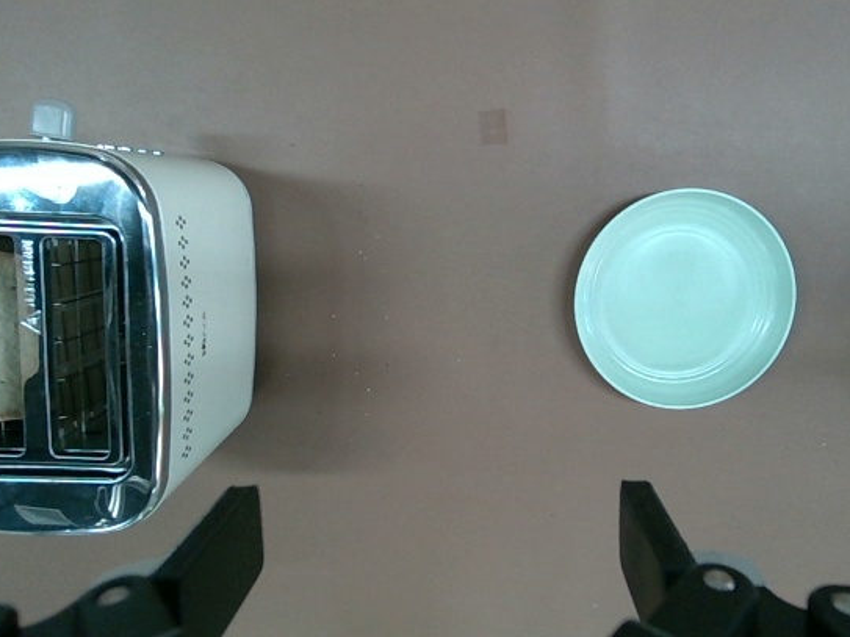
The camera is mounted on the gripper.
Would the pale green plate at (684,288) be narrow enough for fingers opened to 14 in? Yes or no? yes
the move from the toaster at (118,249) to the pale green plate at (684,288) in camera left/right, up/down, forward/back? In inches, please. right by 15.9 in; down by 1.2 in; forward by 7.6 in
